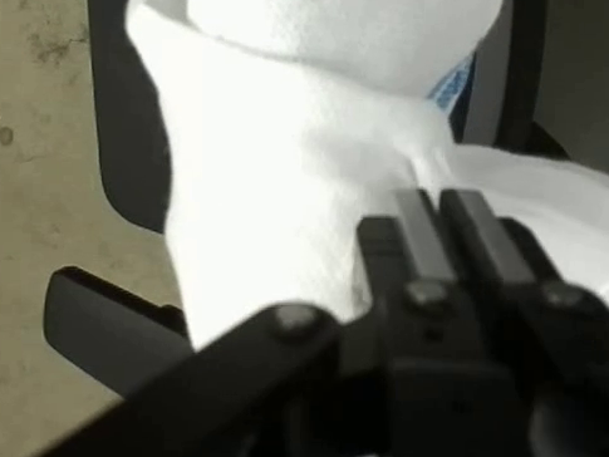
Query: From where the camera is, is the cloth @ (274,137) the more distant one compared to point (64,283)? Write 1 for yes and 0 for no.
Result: 0
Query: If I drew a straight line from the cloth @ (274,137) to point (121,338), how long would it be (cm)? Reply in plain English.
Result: The estimated distance from point (121,338) to the cloth @ (274,137) is 65.7 cm.
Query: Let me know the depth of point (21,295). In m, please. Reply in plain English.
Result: From the viewpoint of this photo, point (21,295) is 1.635 m away.
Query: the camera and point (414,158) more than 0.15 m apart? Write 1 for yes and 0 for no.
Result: 1
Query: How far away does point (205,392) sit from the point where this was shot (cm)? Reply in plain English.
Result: In camera coordinates, point (205,392) has a depth of 10.7 cm.
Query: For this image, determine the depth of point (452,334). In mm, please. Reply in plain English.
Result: In this image, the depth of point (452,334) is roughly 121 mm.
